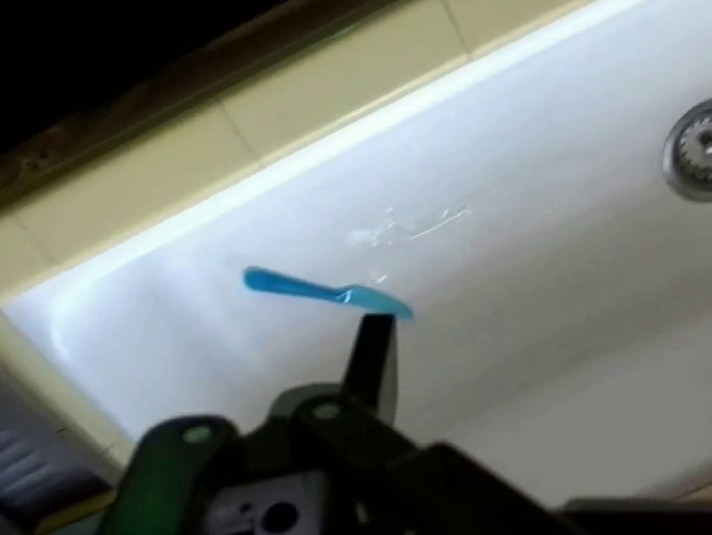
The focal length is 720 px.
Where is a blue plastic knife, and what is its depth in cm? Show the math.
Location: (327, 292)
Edges: (242, 275), (410, 308)
Size in the image = √((410 - 242)² + (308 - 275)²) = 171 px
Actual size ≈ 17.0 cm
Distance from the camera = focal length · actual size / size in the image = 720 · 17.0 / 171 = 71.6 cm
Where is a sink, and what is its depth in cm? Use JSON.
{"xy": [564, 164], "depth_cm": 69.7}
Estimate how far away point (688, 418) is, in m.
0.864
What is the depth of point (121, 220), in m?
0.477
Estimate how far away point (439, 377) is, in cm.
79.5
